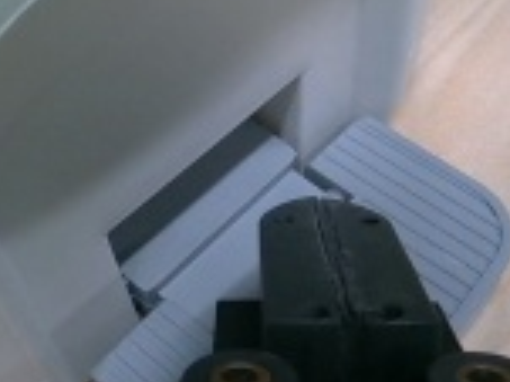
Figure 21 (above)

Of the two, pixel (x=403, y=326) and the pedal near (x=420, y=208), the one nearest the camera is pixel (x=403, y=326).
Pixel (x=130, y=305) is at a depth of 0.116 metres.
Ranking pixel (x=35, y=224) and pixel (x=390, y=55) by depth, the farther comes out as pixel (x=390, y=55).
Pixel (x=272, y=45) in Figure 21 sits 0.105 metres from the camera.
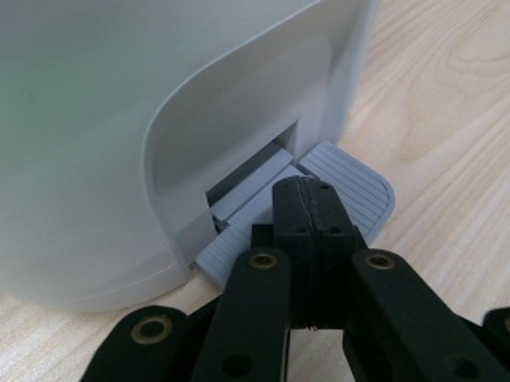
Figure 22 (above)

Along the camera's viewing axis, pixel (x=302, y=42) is 0.086 metres out.
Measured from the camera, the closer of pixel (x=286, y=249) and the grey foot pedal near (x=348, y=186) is pixel (x=286, y=249).
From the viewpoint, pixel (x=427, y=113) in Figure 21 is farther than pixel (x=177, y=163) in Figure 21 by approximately 0.049 metres.
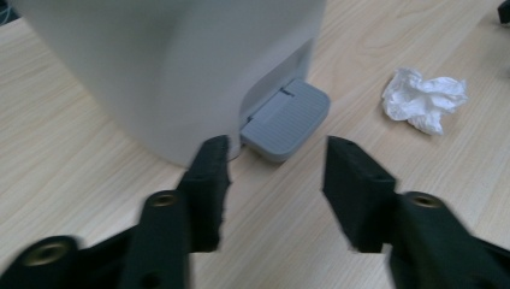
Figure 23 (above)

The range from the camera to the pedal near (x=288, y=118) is 0.194 metres.
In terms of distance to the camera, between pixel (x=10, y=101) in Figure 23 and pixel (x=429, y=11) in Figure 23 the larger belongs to pixel (x=429, y=11) in Figure 23.
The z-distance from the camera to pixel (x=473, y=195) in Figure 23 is 0.186 metres.
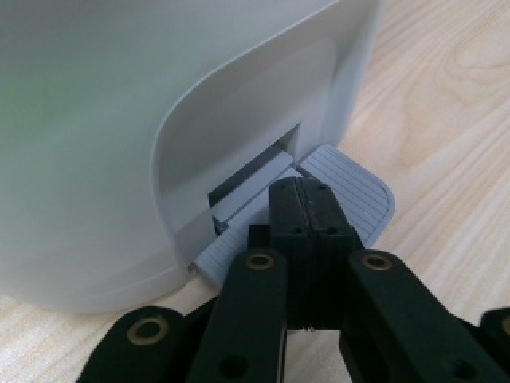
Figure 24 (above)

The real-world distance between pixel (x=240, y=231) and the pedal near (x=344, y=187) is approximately 0.041 metres.
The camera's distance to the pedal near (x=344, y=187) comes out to 0.124 metres.
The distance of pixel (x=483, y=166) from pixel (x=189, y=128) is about 0.132 metres.
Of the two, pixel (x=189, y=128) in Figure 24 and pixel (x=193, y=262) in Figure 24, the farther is pixel (x=193, y=262) in Figure 24.
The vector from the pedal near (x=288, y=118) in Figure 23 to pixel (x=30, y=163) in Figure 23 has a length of 0.207 metres.
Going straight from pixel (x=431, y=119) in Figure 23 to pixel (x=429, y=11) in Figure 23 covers 0.181 metres.
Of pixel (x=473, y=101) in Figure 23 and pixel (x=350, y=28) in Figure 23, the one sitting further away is pixel (x=350, y=28) in Figure 23.
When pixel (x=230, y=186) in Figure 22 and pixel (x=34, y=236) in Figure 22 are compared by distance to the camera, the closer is pixel (x=34, y=236) in Figure 22.
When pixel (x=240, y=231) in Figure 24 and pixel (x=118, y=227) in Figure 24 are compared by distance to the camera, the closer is pixel (x=118, y=227) in Figure 24.
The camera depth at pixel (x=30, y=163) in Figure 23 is 0.207 metres.
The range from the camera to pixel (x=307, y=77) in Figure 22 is 0.101 metres.
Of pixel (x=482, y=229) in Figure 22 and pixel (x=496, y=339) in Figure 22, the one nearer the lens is pixel (x=496, y=339) in Figure 22.
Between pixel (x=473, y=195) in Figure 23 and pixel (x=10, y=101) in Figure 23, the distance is 0.396 metres.
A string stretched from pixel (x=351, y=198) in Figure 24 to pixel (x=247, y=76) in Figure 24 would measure 0.066 metres.
